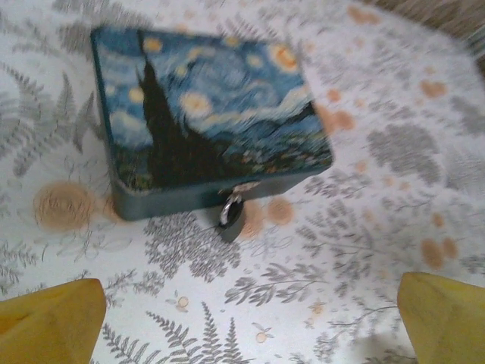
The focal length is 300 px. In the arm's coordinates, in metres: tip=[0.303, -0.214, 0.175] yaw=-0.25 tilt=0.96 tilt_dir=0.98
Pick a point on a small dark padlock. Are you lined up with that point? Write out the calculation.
Small dark padlock: pixel (231, 216)
Spot straight below the gripper: (160, 307)
Error right in the image ~ 0.044 m
Error up in the image ~ 0.069 m
Image right, in the arm's axes = (cos(yaw), sin(yaw)) = (cos(-0.25), sin(-0.25)) = (0.969, -0.247)
Image up, in the arm's axes = (-sin(yaw), cos(yaw)) = (0.247, 0.969)
Move = error right * image right + error up * image up = 0.044 * (0.969, -0.247) + 0.069 * (0.247, 0.969) = (0.060, 0.056) m
Goal = tip + move = (0.303, -0.214) + (0.060, 0.056) = (0.363, -0.158) m
Length of the move = sqrt(0.060**2 + 0.056**2) = 0.082 m
Lined up (within 0.02 m)? 0.082 >= 0.02, so no
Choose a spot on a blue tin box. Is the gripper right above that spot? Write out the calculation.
Blue tin box: pixel (205, 114)
Spot straight below the gripper: (160, 307)
Error right in the image ~ 0.002 m
Error up in the image ~ 0.124 m
Image right, in the arm's axes = (cos(yaw), sin(yaw)) = (cos(-0.25), sin(-0.25)) = (0.969, -0.247)
Image up, in the arm's axes = (-sin(yaw), cos(yaw)) = (0.247, 0.969)
Move = error right * image right + error up * image up = 0.002 * (0.969, -0.247) + 0.124 * (0.247, 0.969) = (0.033, 0.120) m
Goal = tip + move = (0.303, -0.214) + (0.033, 0.120) = (0.336, -0.094) m
Length of the move = sqrt(0.033**2 + 0.120**2) = 0.124 m
Lined up (within 0.02 m)? 0.124 >= 0.02, so no
